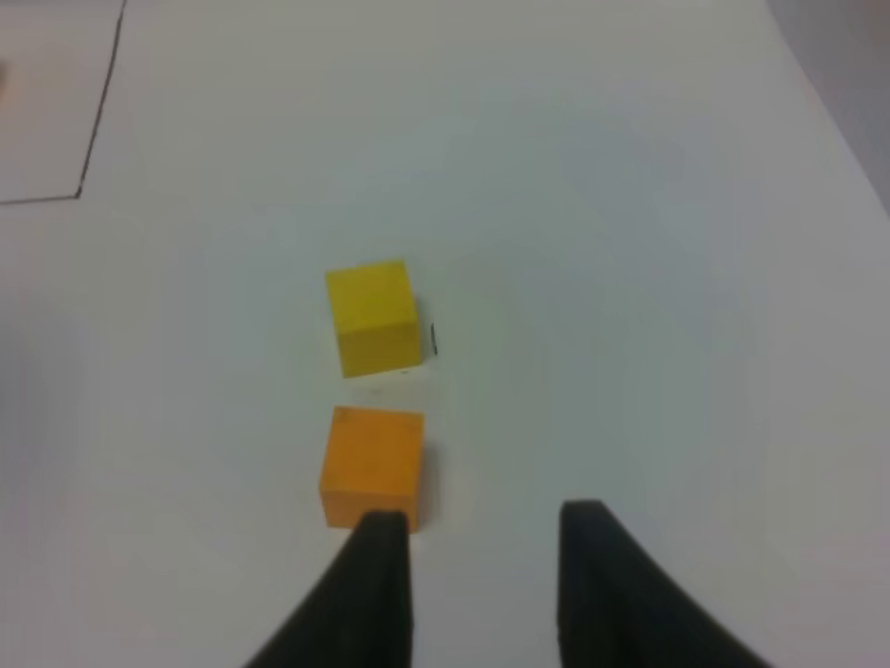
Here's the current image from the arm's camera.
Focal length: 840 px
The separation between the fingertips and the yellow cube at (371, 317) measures 29 centimetres.
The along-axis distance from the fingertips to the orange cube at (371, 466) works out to 21 centimetres.
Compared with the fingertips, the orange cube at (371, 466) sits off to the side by 3 centimetres to the left.
